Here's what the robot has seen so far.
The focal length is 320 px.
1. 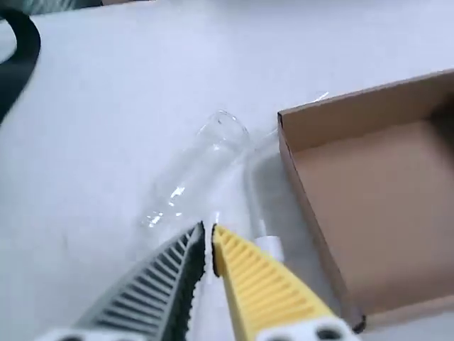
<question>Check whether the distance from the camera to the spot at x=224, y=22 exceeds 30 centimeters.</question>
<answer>Yep</answer>
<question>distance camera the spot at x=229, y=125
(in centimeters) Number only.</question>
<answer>31.8</answer>
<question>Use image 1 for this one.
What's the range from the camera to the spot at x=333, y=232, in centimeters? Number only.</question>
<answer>24.5</answer>
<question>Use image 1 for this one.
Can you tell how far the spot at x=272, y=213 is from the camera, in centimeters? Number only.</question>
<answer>26.2</answer>
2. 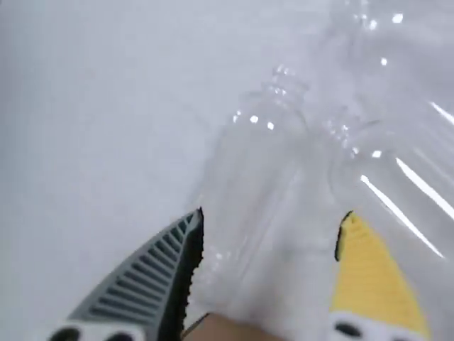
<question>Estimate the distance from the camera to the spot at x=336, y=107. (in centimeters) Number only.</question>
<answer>16.3</answer>
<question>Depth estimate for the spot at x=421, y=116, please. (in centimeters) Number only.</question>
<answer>15.2</answer>
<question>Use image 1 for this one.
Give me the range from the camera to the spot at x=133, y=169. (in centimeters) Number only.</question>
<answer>30.4</answer>
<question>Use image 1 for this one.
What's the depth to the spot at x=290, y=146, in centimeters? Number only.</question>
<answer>28.1</answer>
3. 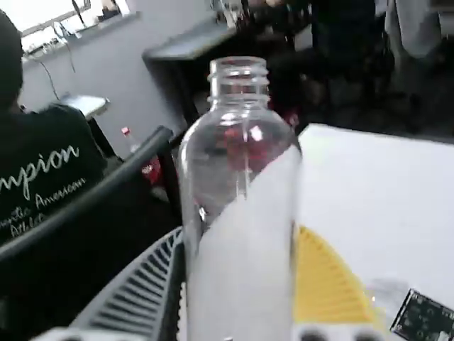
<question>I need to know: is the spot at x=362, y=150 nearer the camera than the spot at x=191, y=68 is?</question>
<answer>Yep</answer>
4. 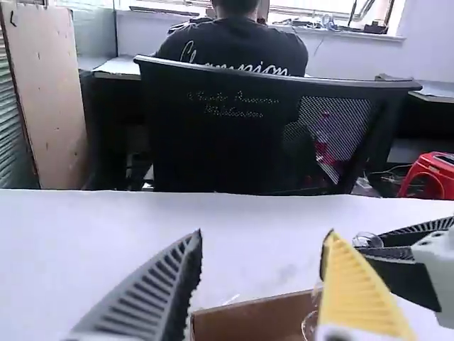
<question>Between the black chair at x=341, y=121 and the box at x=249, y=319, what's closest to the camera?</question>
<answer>box</answer>
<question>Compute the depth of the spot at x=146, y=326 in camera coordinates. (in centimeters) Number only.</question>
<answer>7.9</answer>
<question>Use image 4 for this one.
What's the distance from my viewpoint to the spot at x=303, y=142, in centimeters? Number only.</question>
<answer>62.0</answer>
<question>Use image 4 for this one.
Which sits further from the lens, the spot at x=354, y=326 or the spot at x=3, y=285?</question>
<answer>spot at x=3, y=285</answer>
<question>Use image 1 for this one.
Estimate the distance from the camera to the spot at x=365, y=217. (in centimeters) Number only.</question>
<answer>24.8</answer>
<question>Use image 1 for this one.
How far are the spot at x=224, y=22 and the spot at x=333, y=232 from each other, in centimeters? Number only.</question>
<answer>29.9</answer>
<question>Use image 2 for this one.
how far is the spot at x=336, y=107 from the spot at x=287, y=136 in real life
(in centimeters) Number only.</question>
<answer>2.9</answer>
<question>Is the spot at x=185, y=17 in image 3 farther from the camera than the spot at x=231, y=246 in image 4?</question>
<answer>Yep</answer>
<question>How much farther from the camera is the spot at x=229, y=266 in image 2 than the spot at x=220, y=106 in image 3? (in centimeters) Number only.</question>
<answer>6.2</answer>
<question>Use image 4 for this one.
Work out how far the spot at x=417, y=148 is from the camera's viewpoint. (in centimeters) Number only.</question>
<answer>210.3</answer>
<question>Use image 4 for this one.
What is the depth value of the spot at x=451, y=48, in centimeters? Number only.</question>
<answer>205.7</answer>
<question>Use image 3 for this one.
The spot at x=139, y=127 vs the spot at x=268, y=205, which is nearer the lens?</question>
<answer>spot at x=268, y=205</answer>
